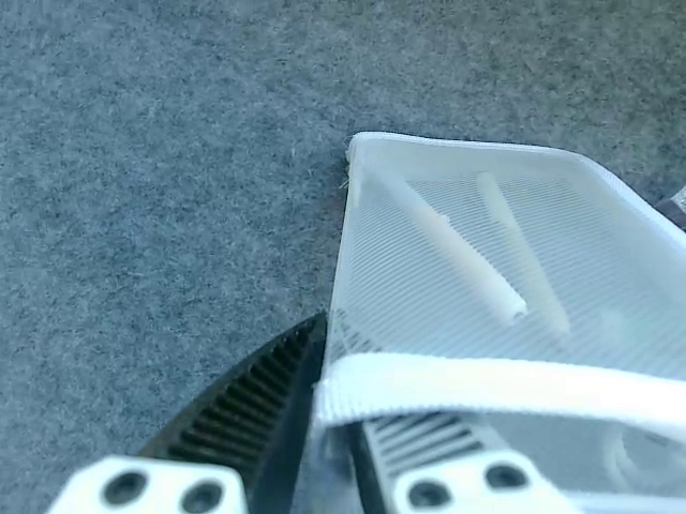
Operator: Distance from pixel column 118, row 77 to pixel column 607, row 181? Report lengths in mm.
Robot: The actual distance between pixel column 607, row 181 and pixel column 118, row 77 is close to 287 millimeters.
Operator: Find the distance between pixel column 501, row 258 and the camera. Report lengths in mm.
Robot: Looking through the camera, pixel column 501, row 258 is about 243 millimeters away.
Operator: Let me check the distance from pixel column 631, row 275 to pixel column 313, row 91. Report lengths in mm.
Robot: As the crow flies, pixel column 631, row 275 to pixel column 313, row 91 is 197 millimeters.
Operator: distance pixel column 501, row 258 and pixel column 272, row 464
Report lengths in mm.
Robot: Taking depth into account, pixel column 501, row 258 and pixel column 272, row 464 are 185 millimeters apart.
